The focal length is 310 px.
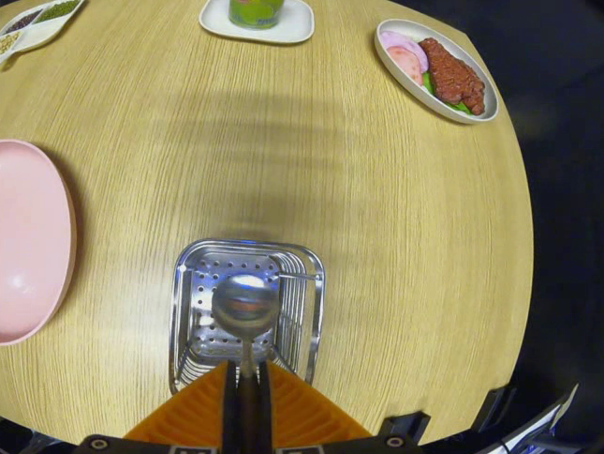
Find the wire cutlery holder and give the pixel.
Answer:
[205, 310]

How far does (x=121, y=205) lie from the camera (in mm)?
219

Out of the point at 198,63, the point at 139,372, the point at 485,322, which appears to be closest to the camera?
the point at 139,372

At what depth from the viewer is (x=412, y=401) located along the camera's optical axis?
248mm

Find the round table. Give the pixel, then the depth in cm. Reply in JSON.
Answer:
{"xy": [204, 137], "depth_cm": 24.9}

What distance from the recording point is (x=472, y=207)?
0.312m

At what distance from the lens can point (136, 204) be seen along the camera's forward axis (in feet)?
0.731

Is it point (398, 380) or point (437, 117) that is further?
point (437, 117)

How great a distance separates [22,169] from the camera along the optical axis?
0.188 m

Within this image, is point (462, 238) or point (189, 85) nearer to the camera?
point (189, 85)

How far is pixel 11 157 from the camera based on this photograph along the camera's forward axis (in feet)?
0.591

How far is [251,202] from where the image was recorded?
24.8cm

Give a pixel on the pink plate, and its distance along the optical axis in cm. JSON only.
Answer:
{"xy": [15, 259], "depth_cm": 17.7}

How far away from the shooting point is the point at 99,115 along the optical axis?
22.6 cm

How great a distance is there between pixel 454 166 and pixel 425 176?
0.053 meters

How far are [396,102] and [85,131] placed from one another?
1.064ft

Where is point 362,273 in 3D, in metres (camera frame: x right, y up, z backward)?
(0.054, -0.045, -0.260)

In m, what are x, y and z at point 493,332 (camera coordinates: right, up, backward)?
(0.237, -0.135, -0.293)

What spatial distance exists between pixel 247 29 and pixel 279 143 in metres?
0.178

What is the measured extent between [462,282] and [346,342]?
5.80 inches
